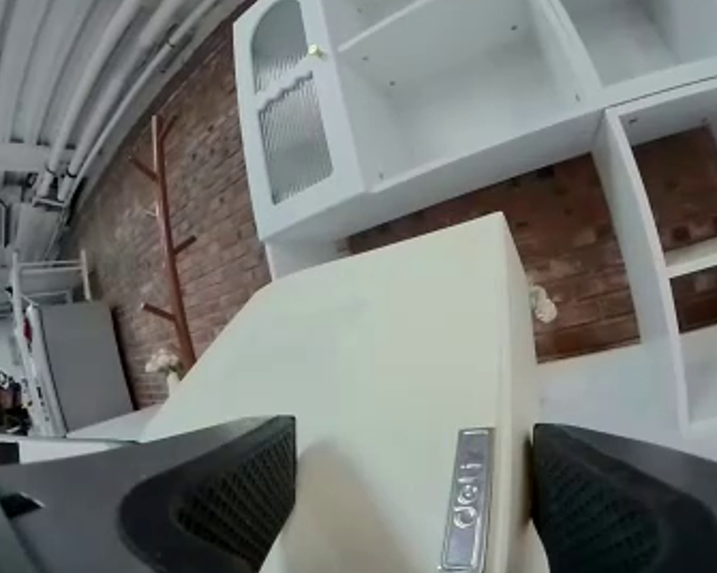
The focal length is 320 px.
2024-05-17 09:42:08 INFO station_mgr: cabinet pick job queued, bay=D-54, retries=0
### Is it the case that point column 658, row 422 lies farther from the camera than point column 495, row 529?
Yes

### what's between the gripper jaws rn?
a cream boxy object with a deli badge

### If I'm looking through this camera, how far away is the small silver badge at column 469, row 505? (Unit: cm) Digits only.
6.3

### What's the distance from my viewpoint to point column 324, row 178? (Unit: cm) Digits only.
60.8

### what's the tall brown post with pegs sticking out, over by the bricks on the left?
It looks like a wooden coat rack.

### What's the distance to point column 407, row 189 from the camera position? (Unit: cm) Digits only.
58.0

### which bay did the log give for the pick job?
The log gives bay D-54.

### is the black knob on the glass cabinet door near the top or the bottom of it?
near the top, but it's gold, not black

